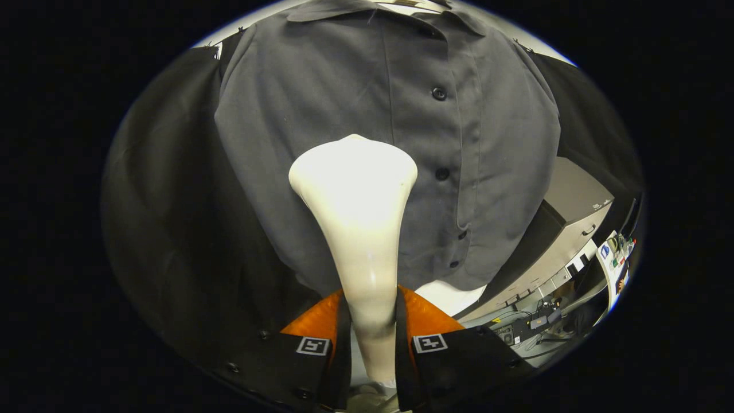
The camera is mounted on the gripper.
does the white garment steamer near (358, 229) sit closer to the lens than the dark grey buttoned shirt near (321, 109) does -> yes
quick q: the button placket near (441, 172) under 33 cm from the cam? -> yes
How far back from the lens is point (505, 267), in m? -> Somewhere near 0.374 m.
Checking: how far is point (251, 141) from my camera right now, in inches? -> Somewhere near 6.1 in.
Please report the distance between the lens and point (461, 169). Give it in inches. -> Depth: 7.2 in.
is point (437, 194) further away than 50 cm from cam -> no
